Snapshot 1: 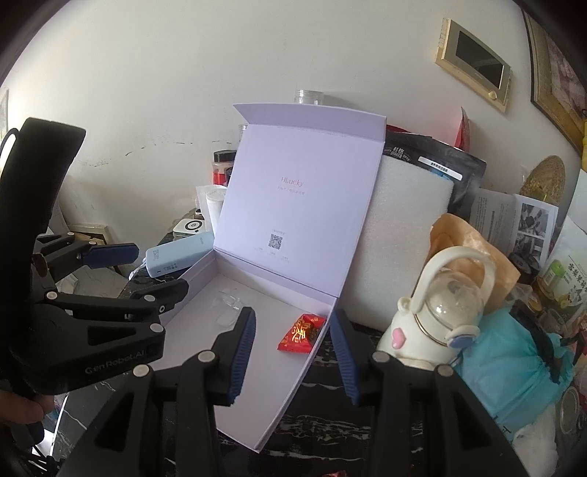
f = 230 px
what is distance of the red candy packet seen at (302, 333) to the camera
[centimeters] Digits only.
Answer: 28.2
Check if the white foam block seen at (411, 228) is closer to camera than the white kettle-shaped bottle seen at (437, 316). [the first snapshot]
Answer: No.
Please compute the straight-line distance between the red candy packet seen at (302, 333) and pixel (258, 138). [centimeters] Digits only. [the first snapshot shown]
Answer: 30.3
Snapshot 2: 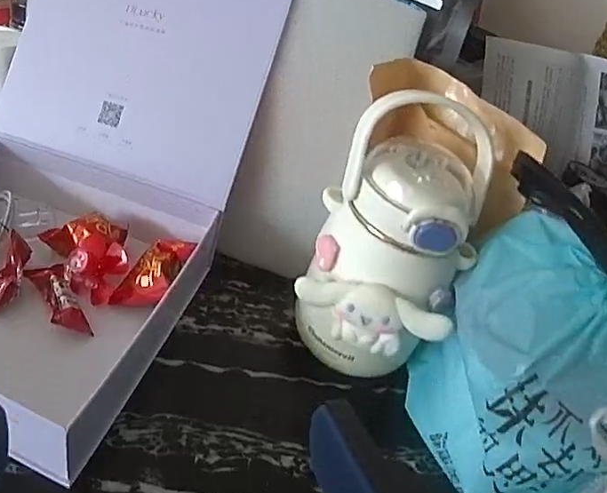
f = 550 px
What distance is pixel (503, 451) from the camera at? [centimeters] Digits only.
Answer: 28.5
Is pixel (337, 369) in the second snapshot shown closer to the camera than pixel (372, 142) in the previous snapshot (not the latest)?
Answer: No.
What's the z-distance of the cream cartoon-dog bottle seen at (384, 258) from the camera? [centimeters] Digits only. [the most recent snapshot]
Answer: 33.1
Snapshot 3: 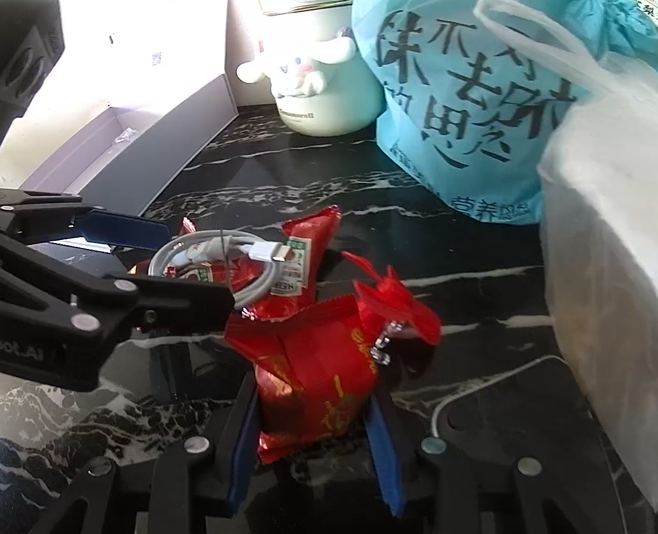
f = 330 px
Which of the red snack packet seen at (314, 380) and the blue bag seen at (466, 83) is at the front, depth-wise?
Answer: red snack packet
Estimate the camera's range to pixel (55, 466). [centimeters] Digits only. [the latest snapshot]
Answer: 11.4
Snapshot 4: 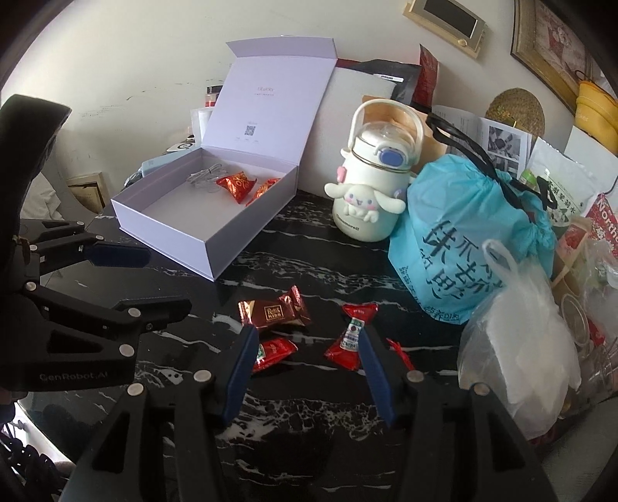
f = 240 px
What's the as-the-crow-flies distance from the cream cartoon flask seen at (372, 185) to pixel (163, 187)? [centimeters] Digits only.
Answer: 35.9
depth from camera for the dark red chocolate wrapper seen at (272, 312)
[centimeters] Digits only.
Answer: 23.2
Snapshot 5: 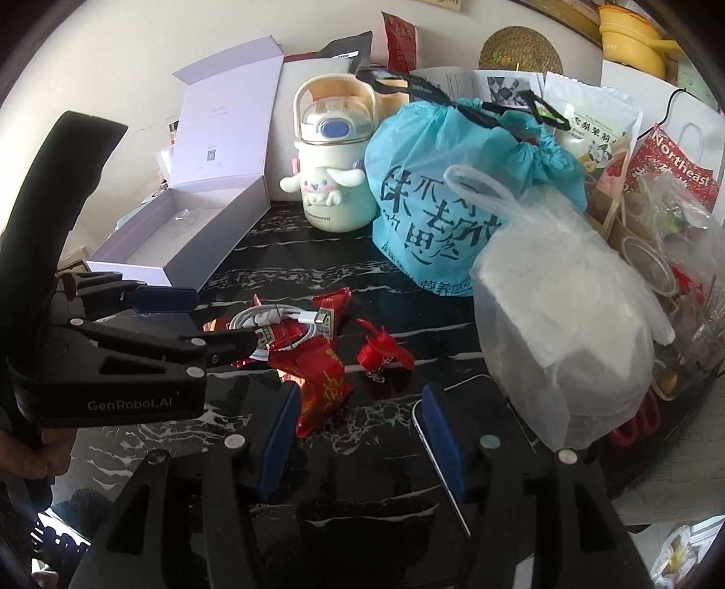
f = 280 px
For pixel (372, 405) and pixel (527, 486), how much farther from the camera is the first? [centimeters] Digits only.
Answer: 13.6
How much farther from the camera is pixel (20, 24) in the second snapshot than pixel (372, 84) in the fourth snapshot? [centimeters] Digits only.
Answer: 14.9
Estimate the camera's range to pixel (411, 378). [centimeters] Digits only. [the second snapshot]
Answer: 39.4
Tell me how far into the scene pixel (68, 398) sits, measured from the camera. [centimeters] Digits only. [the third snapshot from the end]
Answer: 14.4
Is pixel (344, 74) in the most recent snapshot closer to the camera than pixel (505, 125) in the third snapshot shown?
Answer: No.
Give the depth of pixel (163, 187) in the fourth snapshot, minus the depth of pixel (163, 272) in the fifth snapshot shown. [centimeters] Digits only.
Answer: 13.7
